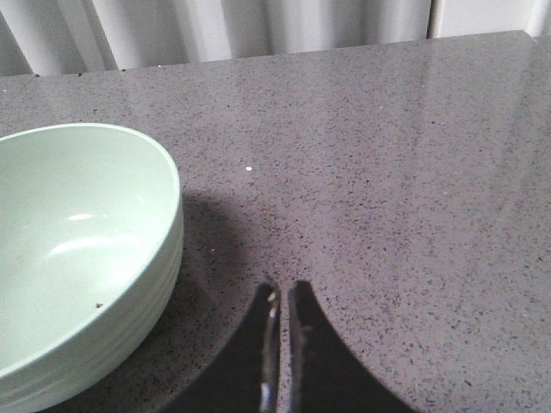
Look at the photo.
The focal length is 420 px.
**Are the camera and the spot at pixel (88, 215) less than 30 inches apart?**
Yep.

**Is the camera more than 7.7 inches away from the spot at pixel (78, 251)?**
Yep.

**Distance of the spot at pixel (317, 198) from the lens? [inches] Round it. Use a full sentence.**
In camera coordinates, the spot at pixel (317, 198) has a depth of 14 inches.

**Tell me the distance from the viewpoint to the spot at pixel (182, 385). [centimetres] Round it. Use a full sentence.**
The range from the camera to the spot at pixel (182, 385) is 25 centimetres.

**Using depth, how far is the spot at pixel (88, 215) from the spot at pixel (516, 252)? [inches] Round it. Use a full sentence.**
A string stretched from the spot at pixel (88, 215) to the spot at pixel (516, 252) would measure 12 inches.

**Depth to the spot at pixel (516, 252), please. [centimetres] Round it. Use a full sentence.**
Seen from the camera, the spot at pixel (516, 252) lies at a depth of 30 centimetres.

